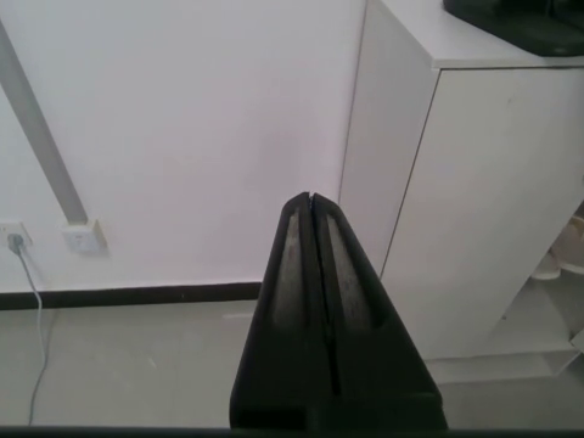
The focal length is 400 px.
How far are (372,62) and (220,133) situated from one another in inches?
9.58

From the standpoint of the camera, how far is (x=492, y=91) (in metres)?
0.34

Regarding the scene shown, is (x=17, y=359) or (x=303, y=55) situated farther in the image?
(x=17, y=359)

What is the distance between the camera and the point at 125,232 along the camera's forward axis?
0.71 m

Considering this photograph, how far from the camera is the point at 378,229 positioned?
0.49 m

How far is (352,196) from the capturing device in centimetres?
60.8

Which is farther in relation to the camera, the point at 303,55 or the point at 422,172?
the point at 303,55

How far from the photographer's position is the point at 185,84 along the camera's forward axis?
1.790 feet

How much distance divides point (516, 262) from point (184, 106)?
0.49 meters

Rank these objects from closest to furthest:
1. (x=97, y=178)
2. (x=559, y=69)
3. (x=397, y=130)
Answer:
(x=559, y=69) < (x=397, y=130) < (x=97, y=178)

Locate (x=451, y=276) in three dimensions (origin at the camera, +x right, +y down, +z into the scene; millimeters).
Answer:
(204, 74, 514)

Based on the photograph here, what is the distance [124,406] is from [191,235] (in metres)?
0.34

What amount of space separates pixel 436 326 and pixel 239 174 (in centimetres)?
38.6

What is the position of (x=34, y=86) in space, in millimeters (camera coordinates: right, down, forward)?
(-350, -180, 528)

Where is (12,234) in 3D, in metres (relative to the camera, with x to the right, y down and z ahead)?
(-0.495, 0.027, 0.684)

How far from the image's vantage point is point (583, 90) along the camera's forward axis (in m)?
0.35

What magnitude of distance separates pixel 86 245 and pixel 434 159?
1.960 ft

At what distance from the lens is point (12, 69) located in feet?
1.65

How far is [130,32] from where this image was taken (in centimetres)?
49.7

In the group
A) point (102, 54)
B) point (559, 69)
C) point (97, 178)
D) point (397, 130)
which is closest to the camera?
point (559, 69)

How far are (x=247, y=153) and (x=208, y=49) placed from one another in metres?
0.17

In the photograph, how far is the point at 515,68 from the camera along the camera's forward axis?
327 mm
